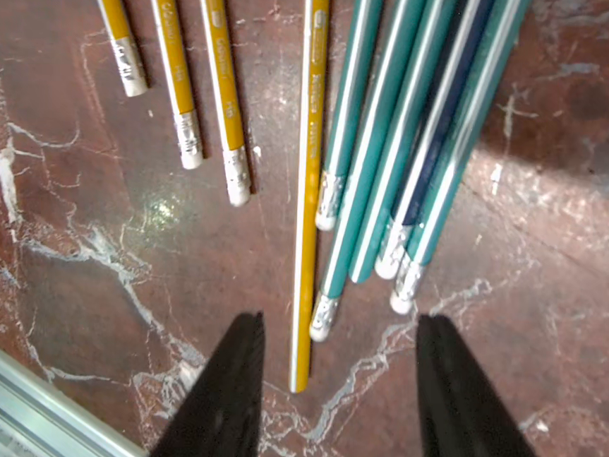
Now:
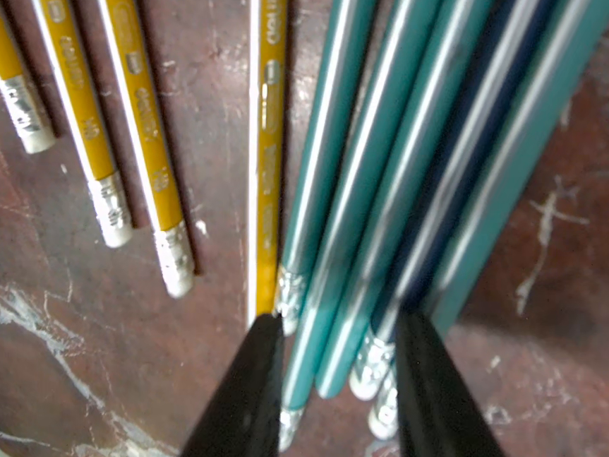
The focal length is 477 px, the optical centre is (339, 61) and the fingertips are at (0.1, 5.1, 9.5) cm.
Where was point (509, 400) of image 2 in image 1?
[490, 271]
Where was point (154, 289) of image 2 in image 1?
[216, 211]
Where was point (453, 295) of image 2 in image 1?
[449, 182]
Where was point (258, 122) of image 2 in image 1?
[309, 58]
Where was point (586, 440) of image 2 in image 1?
[547, 298]
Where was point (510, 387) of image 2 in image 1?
[490, 259]
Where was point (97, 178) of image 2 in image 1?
[180, 112]
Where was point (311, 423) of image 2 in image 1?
[339, 316]
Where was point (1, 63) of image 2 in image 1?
[114, 27]
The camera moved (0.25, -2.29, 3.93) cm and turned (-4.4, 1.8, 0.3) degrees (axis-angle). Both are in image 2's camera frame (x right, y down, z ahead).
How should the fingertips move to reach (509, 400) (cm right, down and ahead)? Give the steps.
Same point in image 1: (490, 271)
Lens distortion: small
Without the rotation = (490, 271) rotated by (4.4, -1.8, -0.3) degrees = (470, 226)
Parallax in y = 226 - 400 = -174 px
Pixels from centre = 226 - 61 = 165 px
Depth = (focal length · move down - pixels from centre · move ahead) / parallax = (477 · (-2.29) - 165 · 3.93) / (-174) = (-1092.33 - 648.45) / (-174) = -1740.78 / (-174) = 10.0 cm
Right of the camera ≈ 3.6 cm
Down from the camera ≈ 6.6 cm
From the fingertips = (right, down, depth) - fingertips = (3.6, 6.6, 10.0) - (0.1, 5.1, 9.5) = (3.5, 1.5, 0.5) cm
Between the fingers? maybe
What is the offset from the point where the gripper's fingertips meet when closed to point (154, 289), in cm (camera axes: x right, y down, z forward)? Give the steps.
Same point in image 1: (216, 211)
Lens distortion: small
Without the rotation = (216, 211) rotated by (4.4, -1.8, -0.3) degrees = (203, 173)
Parallax in y = 173 - 289 = -116 px
Pixels from centre = 173 - 61 = 112 px
Depth = (focal length · move down - pixels from centre · move ahead) / parallax = (477 · (-2.29) - 112 · 3.93) / (-116) = (-1092.33 - 440.16) / (-116) = -1532.49 / (-116) = 13.2 cm
Right of the camera ≈ -5.1 cm
Down from the camera ≈ 5.9 cm
From the fingertips = (right, down, depth) - fingertips = (-5.1, 5.9, 13.2) - (0.1, 5.1, 9.5) = (-5.2, 0.8, 3.7) cm
Between the fingers? no
